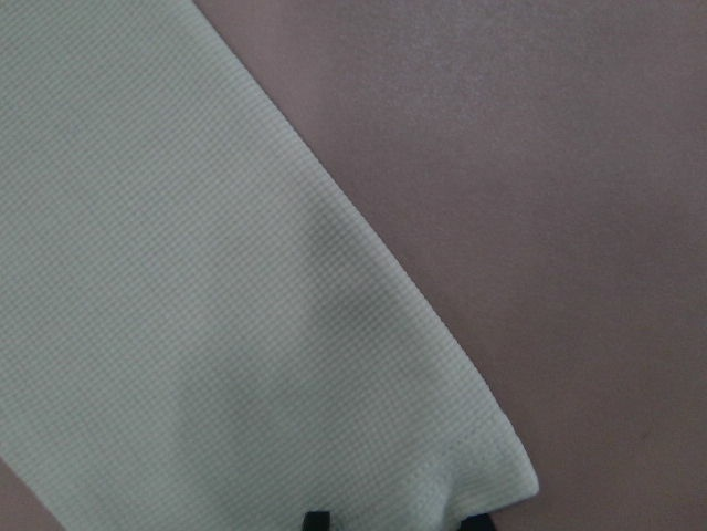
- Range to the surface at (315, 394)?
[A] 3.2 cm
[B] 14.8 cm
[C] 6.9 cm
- [B] 14.8 cm
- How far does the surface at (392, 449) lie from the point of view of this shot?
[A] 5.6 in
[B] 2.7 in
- [A] 5.6 in
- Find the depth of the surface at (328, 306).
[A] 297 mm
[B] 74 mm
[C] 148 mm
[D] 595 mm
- [C] 148 mm
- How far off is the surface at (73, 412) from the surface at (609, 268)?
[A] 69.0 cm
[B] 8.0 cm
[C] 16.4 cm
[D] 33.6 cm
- [C] 16.4 cm
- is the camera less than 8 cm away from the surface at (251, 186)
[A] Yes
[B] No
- [B] No
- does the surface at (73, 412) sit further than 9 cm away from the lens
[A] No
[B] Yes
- [B] Yes
